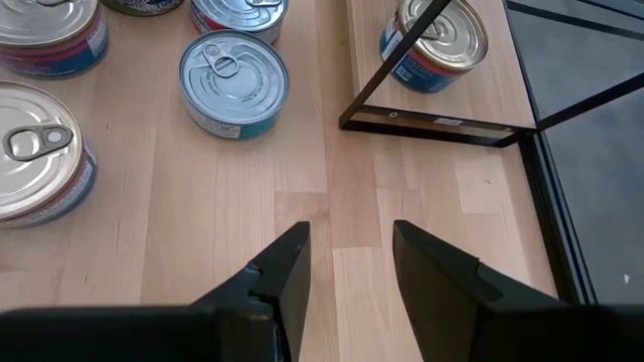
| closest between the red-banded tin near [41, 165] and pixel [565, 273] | The red-banded tin near [41, 165]. |
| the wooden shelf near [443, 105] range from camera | 11.8 inches. |
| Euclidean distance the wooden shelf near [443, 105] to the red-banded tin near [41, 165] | 11.9 inches. |
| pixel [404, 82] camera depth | 11.4 inches. |
